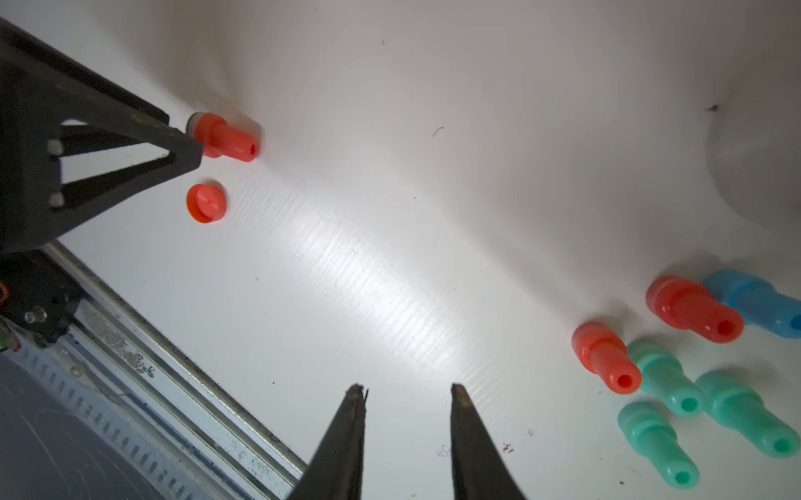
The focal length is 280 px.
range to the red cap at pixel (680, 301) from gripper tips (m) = 0.16
